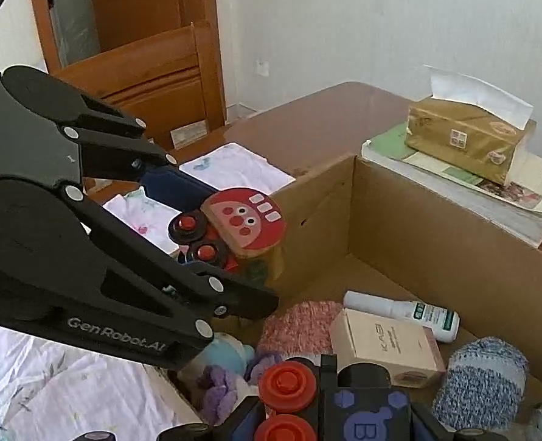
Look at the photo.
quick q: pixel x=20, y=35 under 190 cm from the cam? Yes
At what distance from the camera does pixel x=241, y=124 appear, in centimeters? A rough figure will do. Roughly 64 cm.
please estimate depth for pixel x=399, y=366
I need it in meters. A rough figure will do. Its depth is about 0.27 m.
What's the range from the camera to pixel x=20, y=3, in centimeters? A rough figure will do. Somewhere near 136 cm.
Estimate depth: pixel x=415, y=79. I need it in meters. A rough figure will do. Depth: 1.41 m.
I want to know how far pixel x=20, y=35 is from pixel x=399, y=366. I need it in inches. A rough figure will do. Just about 69 in.
